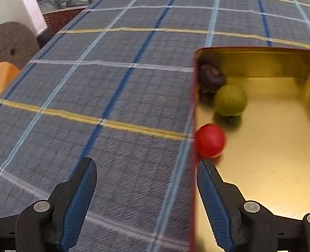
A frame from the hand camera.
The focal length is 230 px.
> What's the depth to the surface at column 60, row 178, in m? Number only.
0.226
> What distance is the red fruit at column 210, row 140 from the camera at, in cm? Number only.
19.9
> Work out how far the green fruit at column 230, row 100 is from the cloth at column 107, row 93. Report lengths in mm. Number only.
163
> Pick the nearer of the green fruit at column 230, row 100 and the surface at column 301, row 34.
green fruit at column 230, row 100
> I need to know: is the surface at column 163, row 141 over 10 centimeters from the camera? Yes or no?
Yes.
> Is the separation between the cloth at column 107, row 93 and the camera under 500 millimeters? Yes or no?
Yes.
